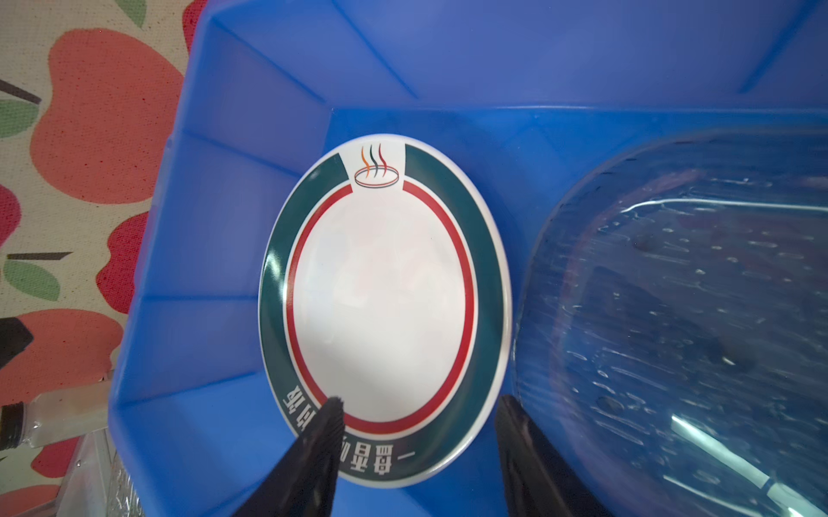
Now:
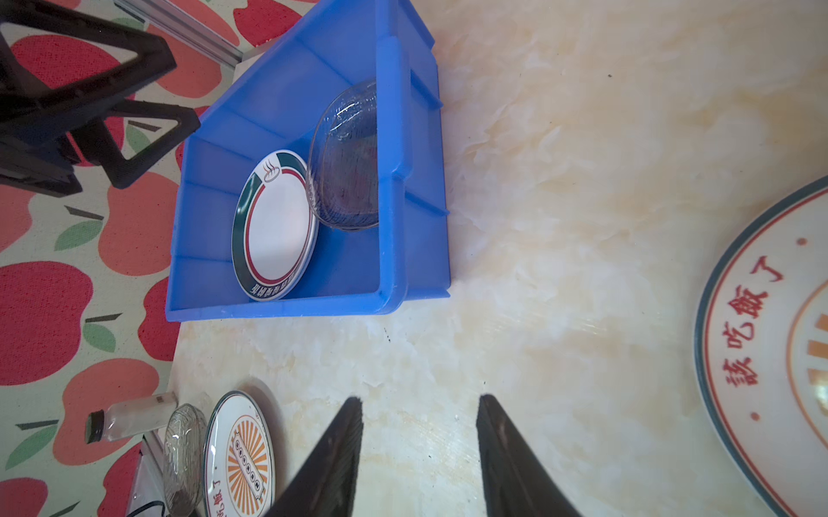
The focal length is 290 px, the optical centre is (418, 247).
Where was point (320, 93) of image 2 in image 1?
[636, 54]
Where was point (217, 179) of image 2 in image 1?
[256, 134]
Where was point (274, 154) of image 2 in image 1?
[400, 143]
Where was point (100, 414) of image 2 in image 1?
[17, 409]
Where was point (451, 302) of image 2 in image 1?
out of view
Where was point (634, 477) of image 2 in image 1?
out of view
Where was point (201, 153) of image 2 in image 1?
[232, 70]
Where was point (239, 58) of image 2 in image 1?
out of view
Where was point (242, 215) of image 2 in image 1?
[291, 227]
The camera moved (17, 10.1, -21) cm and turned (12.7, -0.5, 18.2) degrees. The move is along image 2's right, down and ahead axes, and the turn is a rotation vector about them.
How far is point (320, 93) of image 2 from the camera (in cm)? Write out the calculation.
Match in image 1: (636, 54)
Lens distortion: small, but non-square pixels can throw off triangulation
Estimated depth ≈ 32.7 cm
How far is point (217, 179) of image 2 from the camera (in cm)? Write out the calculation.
Match in image 1: (256, 134)
Lens distortion: small
With the camera's turn undone = (256, 134) rotated by (-12.7, 0.5, -18.2) degrees = (249, 255)
Parallax in y = 255 - 179 = 76 px
Pixels from centre = 255 - 247 = 8 px
Depth = (focal length × move down - pixels from centre × move ahead) / parallax = (290 × 10.1 - 8 × (-21)) / 76 = (2929 - (-168)) / 76 = 3097 / 76 = 40.8 cm
